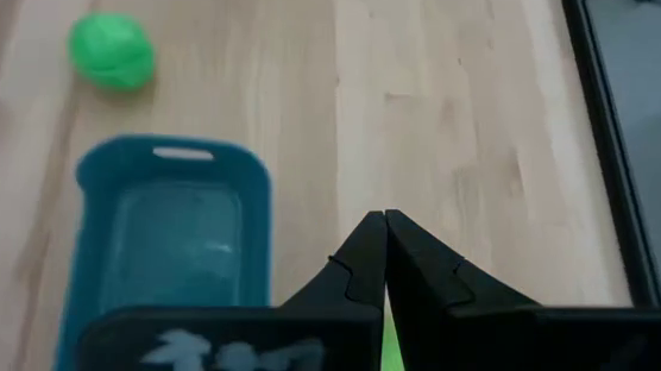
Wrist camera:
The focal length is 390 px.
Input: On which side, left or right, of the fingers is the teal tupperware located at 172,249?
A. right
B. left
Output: B. left
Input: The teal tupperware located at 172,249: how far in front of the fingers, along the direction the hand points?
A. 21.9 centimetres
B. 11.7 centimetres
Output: B. 11.7 centimetres
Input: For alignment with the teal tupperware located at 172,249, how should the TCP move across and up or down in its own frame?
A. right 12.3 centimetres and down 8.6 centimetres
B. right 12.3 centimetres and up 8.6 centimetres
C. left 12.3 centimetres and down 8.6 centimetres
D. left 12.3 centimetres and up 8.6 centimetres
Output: C. left 12.3 centimetres and down 8.6 centimetres
